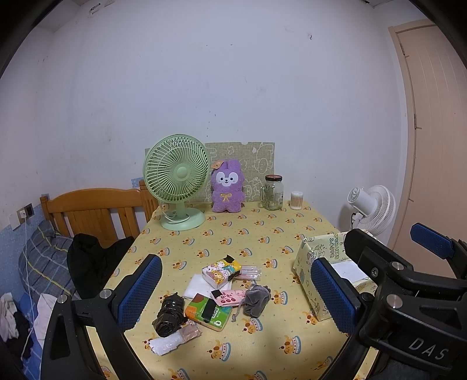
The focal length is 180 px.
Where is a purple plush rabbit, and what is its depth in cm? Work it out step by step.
Location: (227, 178)
Edges: (227, 160), (227, 210)
Size in pixels = 210 - 160 = 50 px
Actual size ≈ 21.4 cm
Depth = focal length · actual size / size in pixels = 180 · 21.4 / 50 = 77.0 cm
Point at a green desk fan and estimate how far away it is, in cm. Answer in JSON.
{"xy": [175, 169], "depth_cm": 49.4}
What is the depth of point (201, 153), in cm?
53.9
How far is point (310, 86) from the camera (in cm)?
67.6
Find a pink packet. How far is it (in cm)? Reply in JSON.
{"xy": [222, 297], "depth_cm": 30.3}
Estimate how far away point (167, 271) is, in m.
0.408
